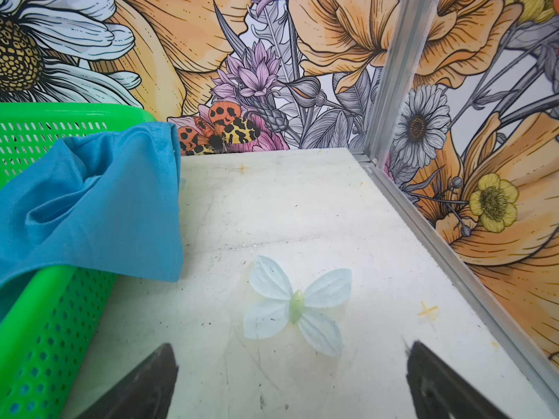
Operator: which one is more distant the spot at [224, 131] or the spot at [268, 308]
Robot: The spot at [224, 131] is further away.
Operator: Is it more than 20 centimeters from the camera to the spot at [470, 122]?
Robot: Yes
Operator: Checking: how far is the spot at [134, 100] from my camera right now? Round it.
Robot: 39 centimeters or so.
